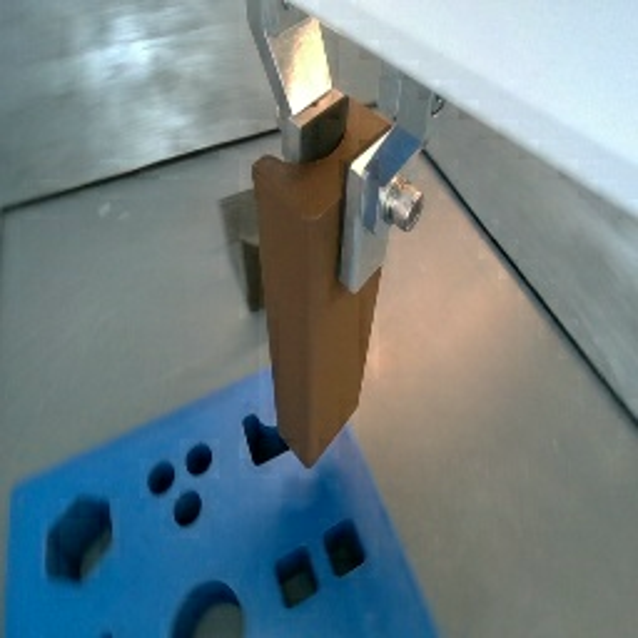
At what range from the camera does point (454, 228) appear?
47.7cm

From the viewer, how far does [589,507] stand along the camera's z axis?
314mm

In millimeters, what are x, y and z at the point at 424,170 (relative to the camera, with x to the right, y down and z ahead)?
(155, -155, 532)

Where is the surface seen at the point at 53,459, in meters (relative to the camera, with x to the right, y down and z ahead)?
(-0.218, 0.088, 0.327)

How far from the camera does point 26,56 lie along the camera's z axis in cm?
45.6

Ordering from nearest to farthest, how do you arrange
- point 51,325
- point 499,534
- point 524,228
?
point 499,534 → point 51,325 → point 524,228

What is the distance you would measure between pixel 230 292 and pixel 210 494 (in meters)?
0.193

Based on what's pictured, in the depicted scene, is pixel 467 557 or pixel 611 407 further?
pixel 611 407

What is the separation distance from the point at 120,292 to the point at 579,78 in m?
0.436

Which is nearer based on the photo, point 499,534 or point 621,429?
point 499,534

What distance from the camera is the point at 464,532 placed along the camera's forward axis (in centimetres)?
30.4

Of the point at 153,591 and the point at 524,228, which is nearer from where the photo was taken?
the point at 153,591

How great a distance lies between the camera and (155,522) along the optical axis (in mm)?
255

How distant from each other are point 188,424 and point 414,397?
201 mm

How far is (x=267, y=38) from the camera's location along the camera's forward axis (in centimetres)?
11.5

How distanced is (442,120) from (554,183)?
0.624ft

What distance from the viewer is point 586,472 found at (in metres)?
0.328

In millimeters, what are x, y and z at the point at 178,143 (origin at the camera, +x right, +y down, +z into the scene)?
(-182, -183, 532)

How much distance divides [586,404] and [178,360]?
0.388 m

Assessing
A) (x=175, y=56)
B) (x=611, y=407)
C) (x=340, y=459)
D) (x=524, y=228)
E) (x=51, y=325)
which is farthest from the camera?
(x=175, y=56)

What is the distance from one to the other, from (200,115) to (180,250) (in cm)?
17.3

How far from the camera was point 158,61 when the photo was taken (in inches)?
19.93

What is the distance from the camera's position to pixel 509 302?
1.378 feet
